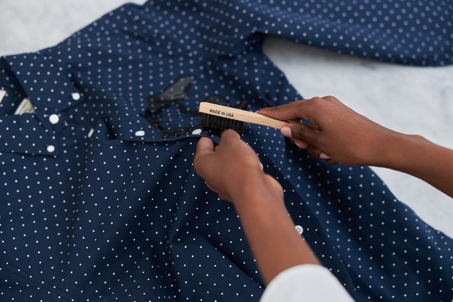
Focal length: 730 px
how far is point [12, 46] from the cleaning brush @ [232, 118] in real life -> Around 0.461 metres.
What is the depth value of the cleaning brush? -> Around 0.825 metres.
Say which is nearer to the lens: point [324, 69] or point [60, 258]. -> Point [60, 258], it seems.
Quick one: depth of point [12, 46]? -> About 1.117 metres from the camera.
